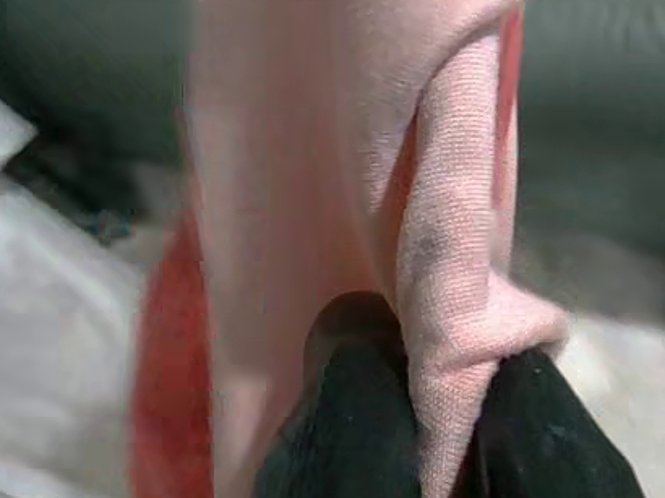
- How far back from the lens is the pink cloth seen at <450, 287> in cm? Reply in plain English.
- The image puts the pink cloth seen at <450, 287> at a depth of 6.3 centimetres.
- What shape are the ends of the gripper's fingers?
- They narrow towards rounded tips.
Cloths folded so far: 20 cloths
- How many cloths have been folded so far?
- So far, 20 cloths have been folded.
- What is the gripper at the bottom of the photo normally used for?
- It is used for grasping and holding things.
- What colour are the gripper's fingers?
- Black or very dark
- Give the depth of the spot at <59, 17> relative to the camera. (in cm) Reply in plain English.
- The camera is separated from the spot at <59, 17> by 85.4 centimetres.
